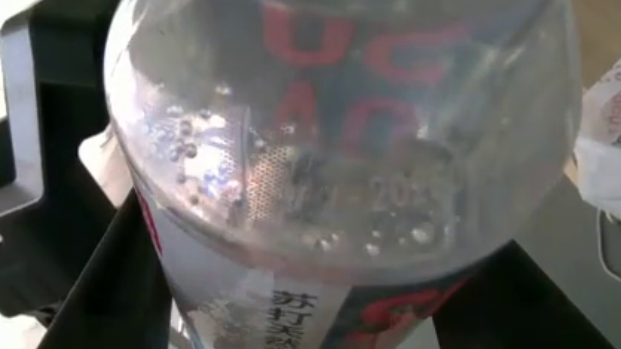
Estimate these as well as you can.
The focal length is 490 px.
<question>Depth check: which is nearer the camera, the point at (x=88, y=222) or the point at (x=24, y=138)?</question>
<answer>The point at (x=24, y=138)</answer>
<question>Which has more distance from the camera: the point at (x=572, y=281) or the point at (x=36, y=67)?</question>
<answer>The point at (x=572, y=281)</answer>
<question>Could you estimate how far the point at (x=599, y=58) is from the camera? (Unit: centimetres) Round it.</question>
<answer>81 centimetres</answer>
<question>As seen in the photo, which lies farther from the camera: the point at (x=77, y=14) or the point at (x=557, y=259)?</question>
<answer>The point at (x=557, y=259)</answer>
